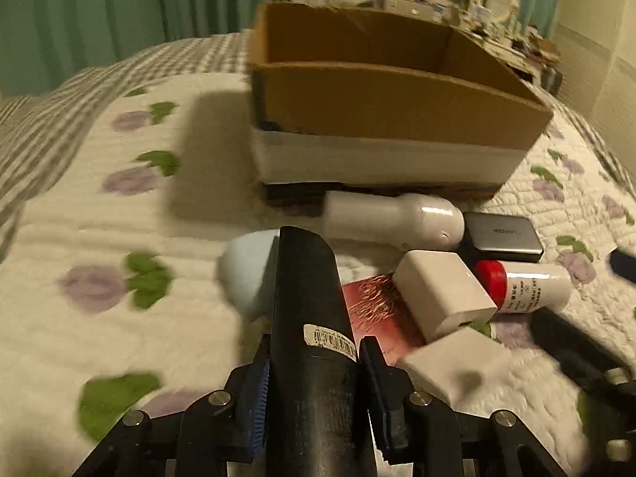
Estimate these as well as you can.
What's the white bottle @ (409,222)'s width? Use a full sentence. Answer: The white bottle @ (409,222) has a width of 0.032 meters.
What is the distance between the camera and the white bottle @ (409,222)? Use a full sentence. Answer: From the viewpoint of this photo, the white bottle @ (409,222) is 0.184 meters away.
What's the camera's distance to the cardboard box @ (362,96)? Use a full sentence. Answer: The distance from the camera to the cardboard box @ (362,96) is 0.131 meters.
